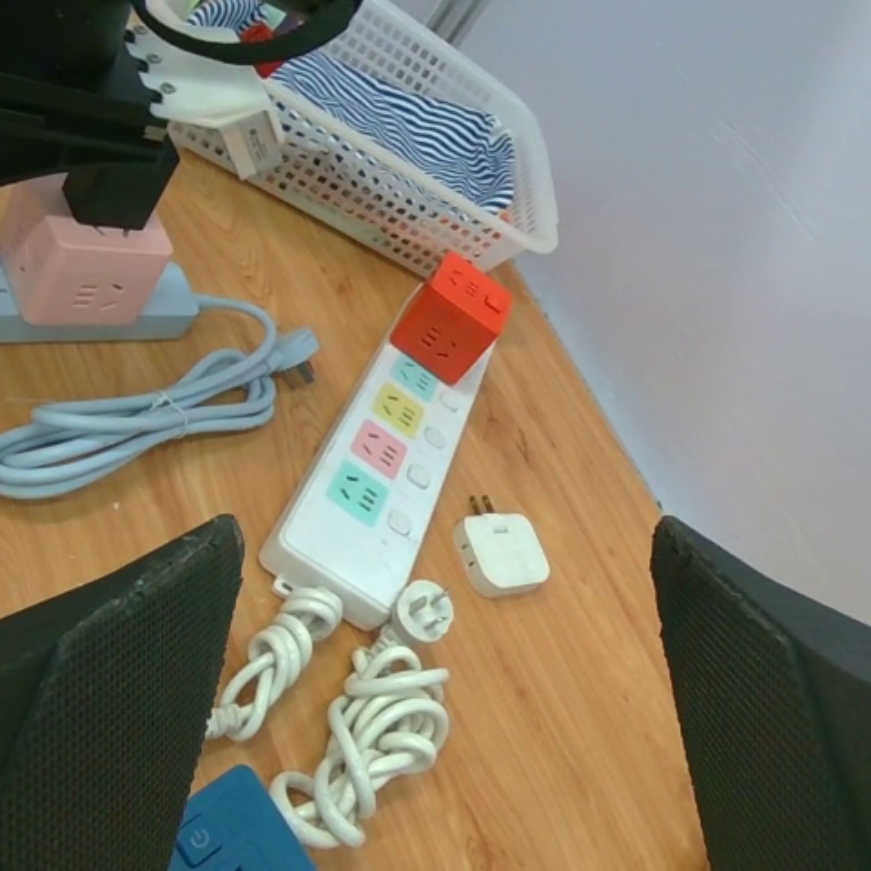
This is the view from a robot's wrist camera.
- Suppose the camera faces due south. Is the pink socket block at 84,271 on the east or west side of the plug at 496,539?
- east
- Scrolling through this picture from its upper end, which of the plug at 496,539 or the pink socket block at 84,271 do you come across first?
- the pink socket block
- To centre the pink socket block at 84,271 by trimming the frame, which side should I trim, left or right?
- right
